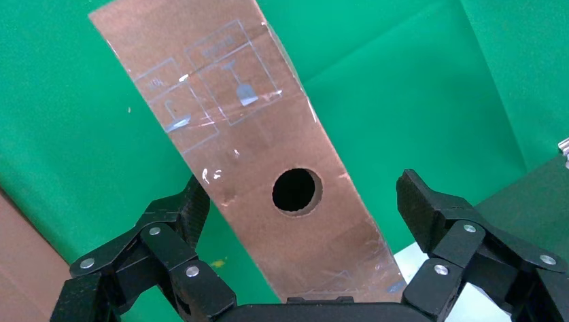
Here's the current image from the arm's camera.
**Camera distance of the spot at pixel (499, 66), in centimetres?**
37.9 cm

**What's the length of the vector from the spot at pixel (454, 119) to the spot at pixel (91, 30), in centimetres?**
43.4 cm

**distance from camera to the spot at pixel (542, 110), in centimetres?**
40.3 cm

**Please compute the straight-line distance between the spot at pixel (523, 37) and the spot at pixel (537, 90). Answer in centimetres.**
7.5 cm

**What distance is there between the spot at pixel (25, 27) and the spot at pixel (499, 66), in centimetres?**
53.9 cm

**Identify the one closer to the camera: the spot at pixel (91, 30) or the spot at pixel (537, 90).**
the spot at pixel (91, 30)

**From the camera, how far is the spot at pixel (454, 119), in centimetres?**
38.6 cm

